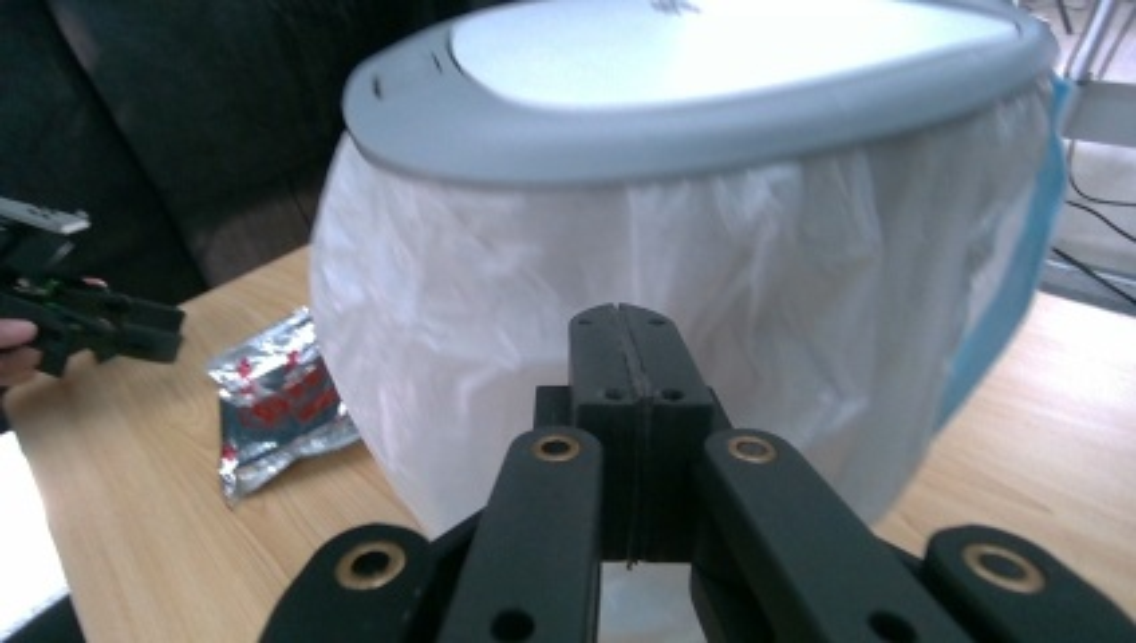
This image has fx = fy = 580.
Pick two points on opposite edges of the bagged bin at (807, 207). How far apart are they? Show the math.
Physical size ≈ 23.8 cm
Edges: (311, 275), (1042, 248)
Size in pixels = √((1042 - 311)² + (275 - 248)²) = 731 px
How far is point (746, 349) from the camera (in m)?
0.156
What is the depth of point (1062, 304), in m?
0.439
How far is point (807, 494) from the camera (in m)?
0.062
